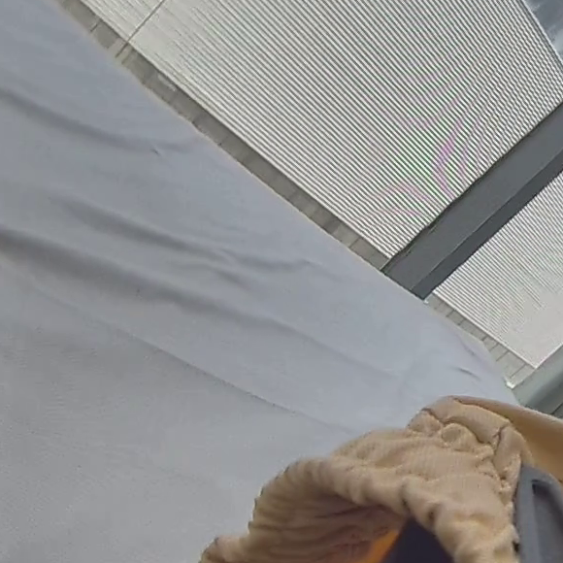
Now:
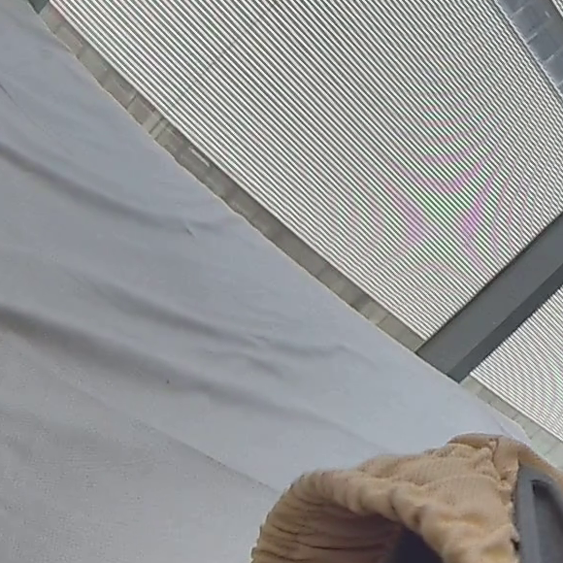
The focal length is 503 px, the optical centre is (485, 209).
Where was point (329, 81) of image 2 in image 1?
[294, 1]
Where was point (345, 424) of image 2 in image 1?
[309, 333]
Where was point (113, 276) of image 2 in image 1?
[84, 194]
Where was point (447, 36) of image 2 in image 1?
out of view
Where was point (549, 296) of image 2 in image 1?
[512, 216]
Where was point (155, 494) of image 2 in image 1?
[130, 393]
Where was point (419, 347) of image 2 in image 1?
[385, 265]
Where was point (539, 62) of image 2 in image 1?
out of view
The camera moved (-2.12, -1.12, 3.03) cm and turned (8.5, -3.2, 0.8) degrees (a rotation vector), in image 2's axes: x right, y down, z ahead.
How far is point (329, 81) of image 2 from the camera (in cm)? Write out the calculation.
Match in image 1: (294, 1)
Lens distortion: too large to triangulate
Estimated depth ≈ 113.9 cm
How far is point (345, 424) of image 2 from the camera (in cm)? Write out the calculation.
Match in image 1: (309, 333)
Lens distortion: too large to triangulate
Estimated depth ≈ 69.8 cm
